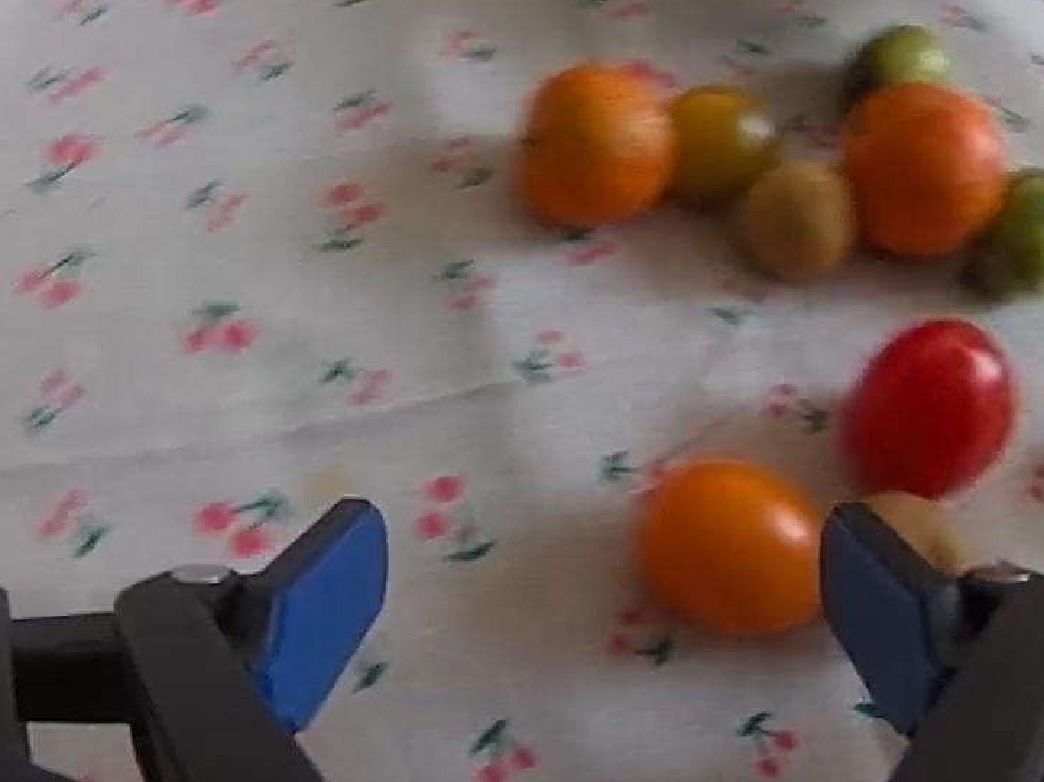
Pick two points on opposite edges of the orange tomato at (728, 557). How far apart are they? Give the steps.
Real size ≈ 3.2 cm
Edge pixels: (727, 633), (730, 460)
Size in pixels = √((730 − 727)² + (633 − 460)²) = 173 px
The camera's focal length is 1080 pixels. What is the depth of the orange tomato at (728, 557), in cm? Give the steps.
Distance = focal length × real size / size in pixels = 1080 × 3.2 / 173 = 20.0 cm
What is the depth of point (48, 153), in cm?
24.4
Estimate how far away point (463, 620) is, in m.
0.193
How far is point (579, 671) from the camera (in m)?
0.190
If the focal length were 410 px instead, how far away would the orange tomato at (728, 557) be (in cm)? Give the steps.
Distance = focal length × real size / size in pixels = 410 × 3.2 / 173 = 7.6 cm
